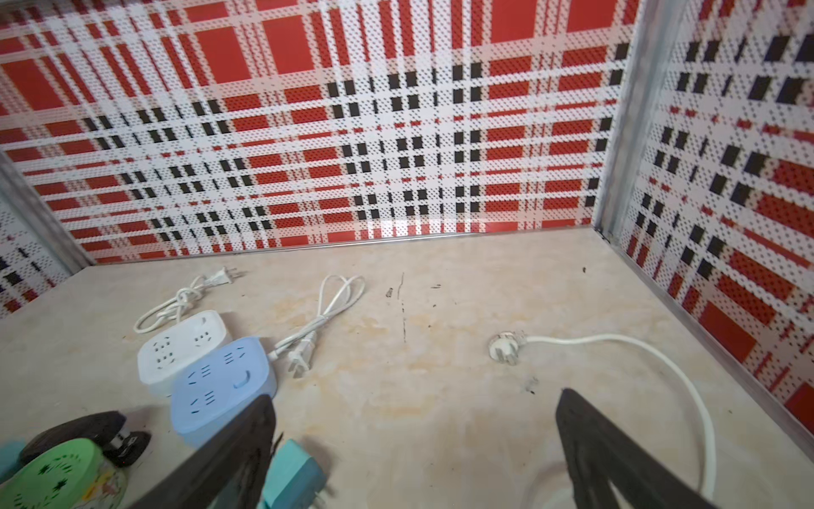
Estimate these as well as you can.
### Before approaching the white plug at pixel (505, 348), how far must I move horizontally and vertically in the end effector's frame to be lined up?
10.9 cm to the right and 15.3 cm down

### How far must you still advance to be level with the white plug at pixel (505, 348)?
approximately 17.9 cm

